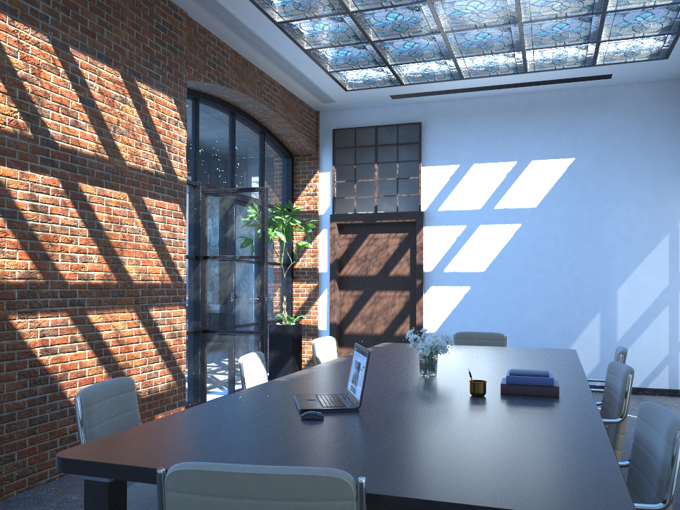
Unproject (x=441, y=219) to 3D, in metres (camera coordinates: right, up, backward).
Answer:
(1.43, 0.50, -8.97)

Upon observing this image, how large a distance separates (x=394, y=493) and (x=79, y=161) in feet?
12.8

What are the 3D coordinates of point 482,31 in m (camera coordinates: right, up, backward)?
(1.47, 2.30, -6.66)

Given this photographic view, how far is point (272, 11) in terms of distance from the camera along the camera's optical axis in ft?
20.2

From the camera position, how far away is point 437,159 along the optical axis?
9.03m

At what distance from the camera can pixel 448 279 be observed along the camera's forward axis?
29.2 feet

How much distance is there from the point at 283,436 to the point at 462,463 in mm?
703

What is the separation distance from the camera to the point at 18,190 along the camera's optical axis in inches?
164

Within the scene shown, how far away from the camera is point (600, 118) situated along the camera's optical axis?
8.38 meters

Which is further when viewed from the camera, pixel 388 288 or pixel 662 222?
pixel 388 288

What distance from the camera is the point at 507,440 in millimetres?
2337

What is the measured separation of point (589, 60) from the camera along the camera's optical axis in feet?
24.6

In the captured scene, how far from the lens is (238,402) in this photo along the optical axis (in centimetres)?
306

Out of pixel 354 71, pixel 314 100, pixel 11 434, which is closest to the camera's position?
pixel 11 434

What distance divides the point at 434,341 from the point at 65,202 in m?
2.81

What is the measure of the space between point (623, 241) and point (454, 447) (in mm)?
6858

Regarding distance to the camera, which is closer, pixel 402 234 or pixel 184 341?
pixel 184 341

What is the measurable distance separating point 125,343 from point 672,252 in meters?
6.66

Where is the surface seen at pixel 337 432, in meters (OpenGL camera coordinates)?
(-0.01, -0.69, -2.44)

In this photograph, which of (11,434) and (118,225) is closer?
(11,434)

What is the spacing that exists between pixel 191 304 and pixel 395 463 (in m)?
5.33

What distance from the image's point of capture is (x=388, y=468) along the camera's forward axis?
1958 millimetres

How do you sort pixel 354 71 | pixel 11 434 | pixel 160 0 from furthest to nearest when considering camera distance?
pixel 354 71, pixel 160 0, pixel 11 434
